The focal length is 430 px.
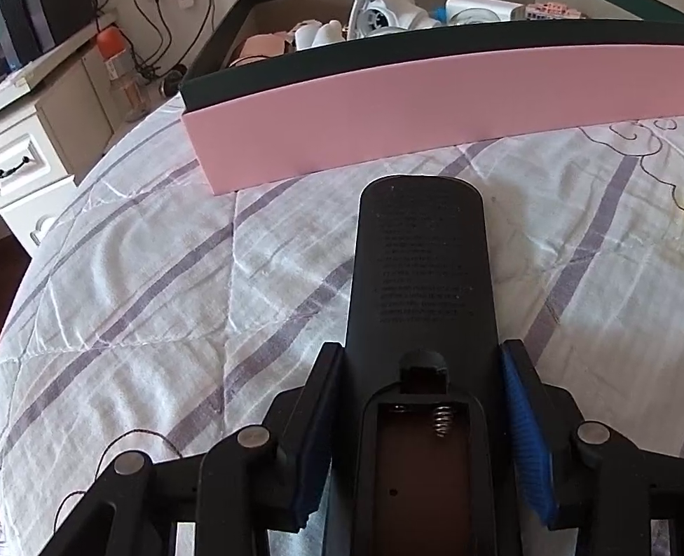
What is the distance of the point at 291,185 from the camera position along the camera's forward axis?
0.645 feet

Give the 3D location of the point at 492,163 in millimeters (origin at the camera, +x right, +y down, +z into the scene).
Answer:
(66, -51, 180)

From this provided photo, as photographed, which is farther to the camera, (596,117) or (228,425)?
(596,117)

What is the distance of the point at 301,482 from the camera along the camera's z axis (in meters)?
0.075

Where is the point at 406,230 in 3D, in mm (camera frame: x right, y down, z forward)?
(21, -16, 140)

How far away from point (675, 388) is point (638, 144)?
0.136m

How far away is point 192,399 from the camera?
13.1 cm

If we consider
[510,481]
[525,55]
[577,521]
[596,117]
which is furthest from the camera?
[596,117]

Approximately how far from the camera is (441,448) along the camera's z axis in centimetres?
9.3

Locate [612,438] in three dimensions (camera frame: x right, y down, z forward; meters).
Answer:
(0.051, 0.033, 0.068)

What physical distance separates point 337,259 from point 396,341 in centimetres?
5.4

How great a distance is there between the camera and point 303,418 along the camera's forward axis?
90 mm

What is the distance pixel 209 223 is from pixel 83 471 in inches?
4.67

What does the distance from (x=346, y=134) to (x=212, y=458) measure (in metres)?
0.152

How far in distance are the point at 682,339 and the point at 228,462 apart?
0.133 meters

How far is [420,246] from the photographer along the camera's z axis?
13.4 cm

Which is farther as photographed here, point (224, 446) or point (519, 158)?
point (519, 158)

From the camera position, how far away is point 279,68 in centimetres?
16.5

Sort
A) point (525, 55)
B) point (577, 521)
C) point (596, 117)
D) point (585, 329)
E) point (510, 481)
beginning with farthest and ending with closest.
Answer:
1. point (596, 117)
2. point (525, 55)
3. point (585, 329)
4. point (510, 481)
5. point (577, 521)

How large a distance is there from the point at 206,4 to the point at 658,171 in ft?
4.258

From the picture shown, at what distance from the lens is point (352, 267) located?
15.4 centimetres

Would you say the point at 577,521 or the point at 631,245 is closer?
the point at 577,521

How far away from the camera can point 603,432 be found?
70 millimetres
